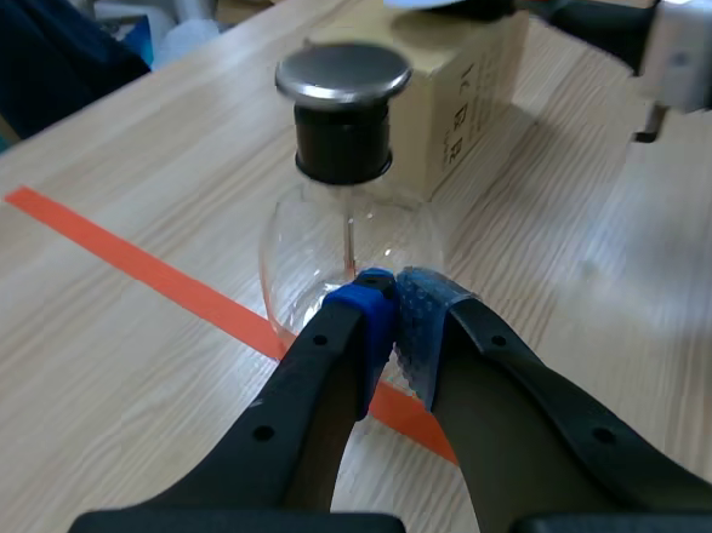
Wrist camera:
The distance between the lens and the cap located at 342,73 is 16.8 centimeters.
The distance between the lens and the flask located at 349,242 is 20.6 centimeters.
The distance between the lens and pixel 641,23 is 22.1 centimeters.
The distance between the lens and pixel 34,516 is 21.9 centimeters.
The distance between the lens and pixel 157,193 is 37.4 centimeters.
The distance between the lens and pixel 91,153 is 41.6 centimeters.
